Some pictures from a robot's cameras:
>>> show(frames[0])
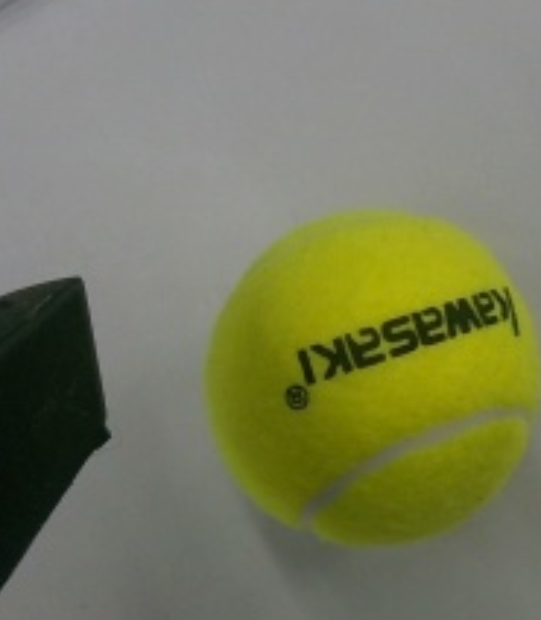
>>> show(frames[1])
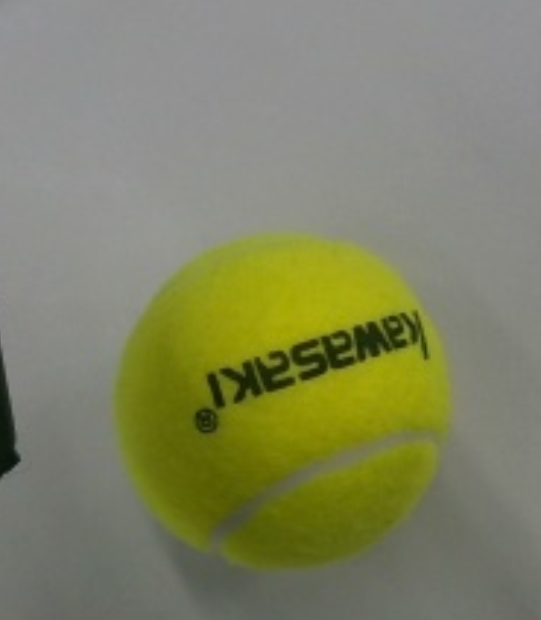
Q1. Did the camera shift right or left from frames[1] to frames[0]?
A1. left

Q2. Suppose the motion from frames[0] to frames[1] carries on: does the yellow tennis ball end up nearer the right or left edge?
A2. left

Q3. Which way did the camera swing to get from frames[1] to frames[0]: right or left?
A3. left

